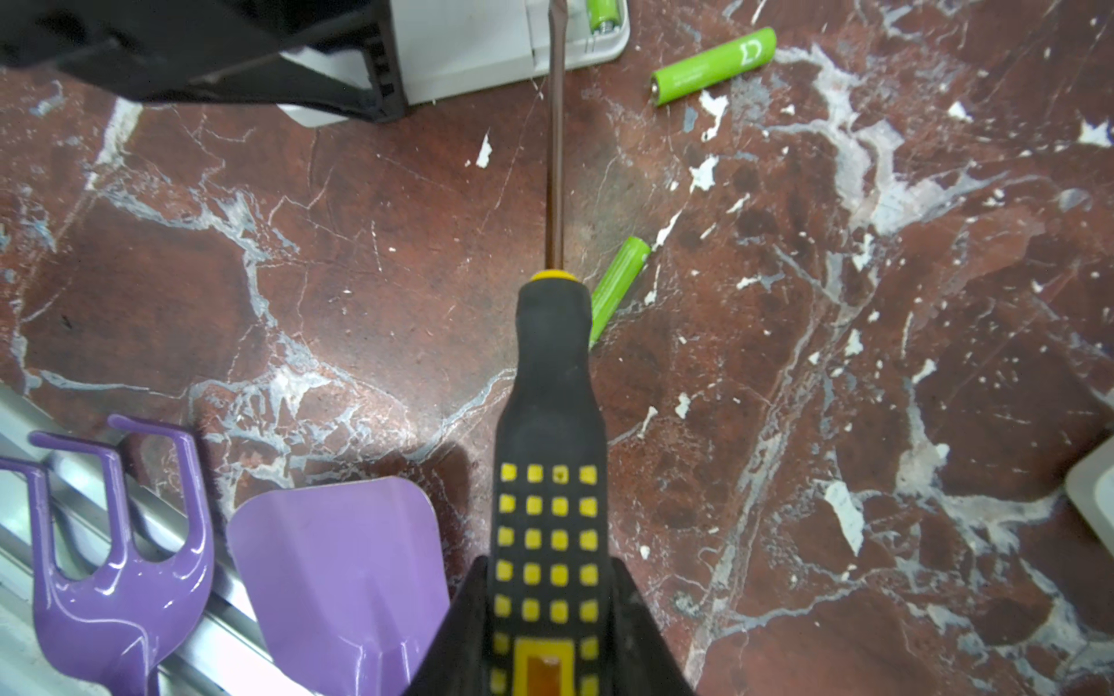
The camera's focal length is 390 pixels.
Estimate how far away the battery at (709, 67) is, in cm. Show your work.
Physical size ~ 4.5 cm
Endpoints: (651, 91), (775, 41)
Size in the image = sqrt((775 - 651)**2 + (91 - 41)**2) = 134 px
Distance from the camera = focal length * physical size / size in the image = 390 * 4.5 / 134 = 13.1 cm
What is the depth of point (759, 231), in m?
0.148
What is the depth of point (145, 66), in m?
0.075
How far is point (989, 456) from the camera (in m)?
0.149
